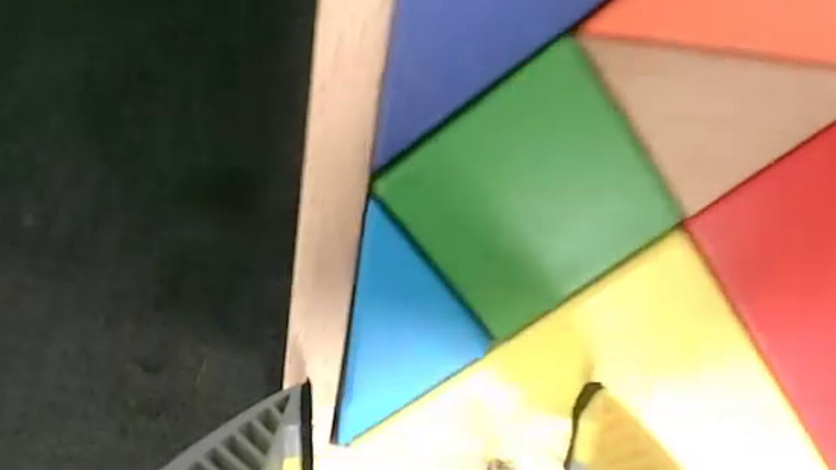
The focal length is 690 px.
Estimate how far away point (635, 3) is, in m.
0.091
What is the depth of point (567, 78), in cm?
9.6
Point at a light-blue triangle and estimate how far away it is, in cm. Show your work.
Position in the image: (400, 317)
Endpoints: (350, 319), (491, 340)
Size in the image = sqrt((491 - 350)^2 + (340 - 319)^2) = 143 px
Physical size ≈ 2.4 cm
Depth = focal length * physical size / size in the image = 690 * 2.4 / 143 = 11.6 cm
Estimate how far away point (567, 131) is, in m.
0.100
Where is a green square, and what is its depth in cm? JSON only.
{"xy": [529, 203], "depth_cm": 10.6}
